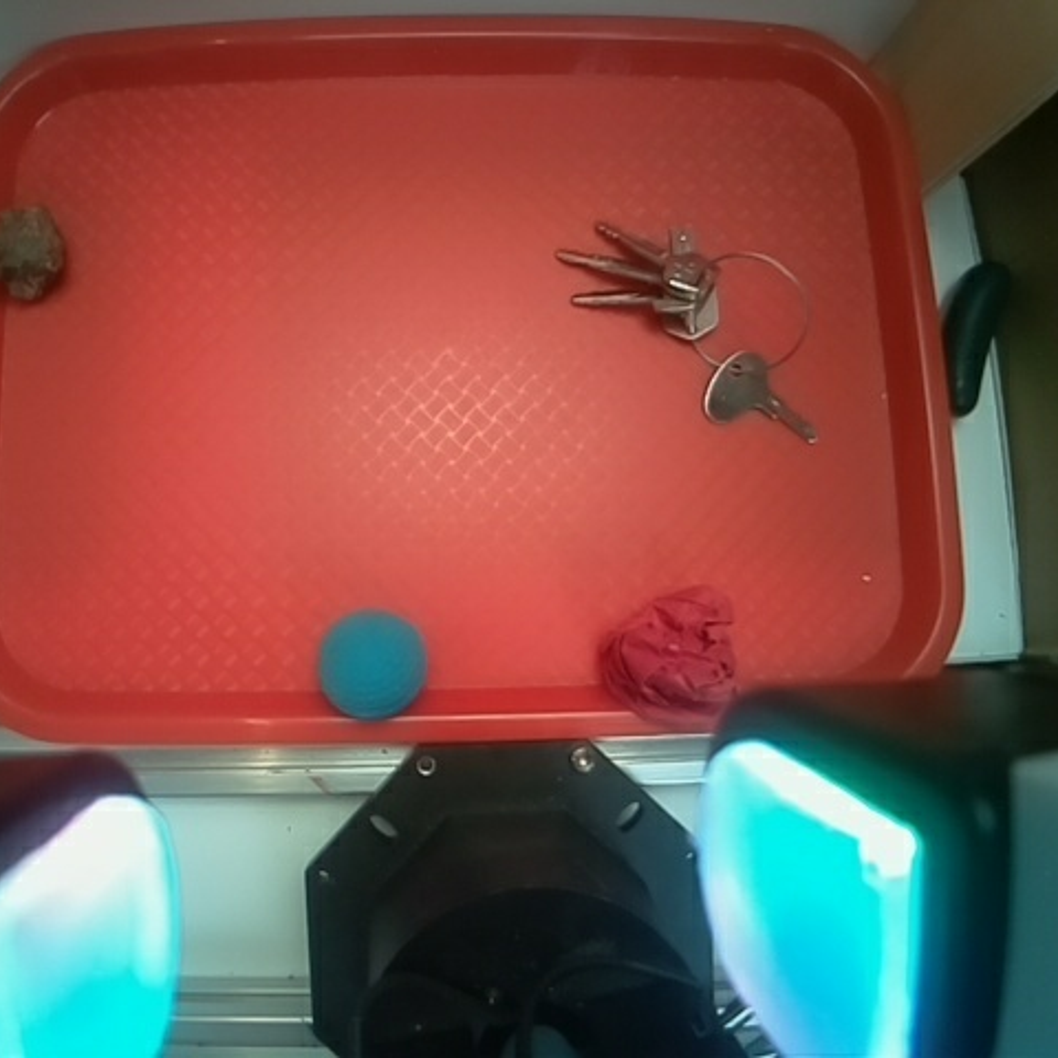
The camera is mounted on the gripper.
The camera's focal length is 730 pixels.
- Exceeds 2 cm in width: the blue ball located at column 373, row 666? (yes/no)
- yes
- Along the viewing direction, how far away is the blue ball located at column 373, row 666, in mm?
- About 270 mm.
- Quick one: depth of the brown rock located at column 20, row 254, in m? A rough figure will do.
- I'd say 0.30 m.
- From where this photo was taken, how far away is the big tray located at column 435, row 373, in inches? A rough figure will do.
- It's about 12 in away.
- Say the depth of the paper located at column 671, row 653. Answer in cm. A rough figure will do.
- 28 cm.
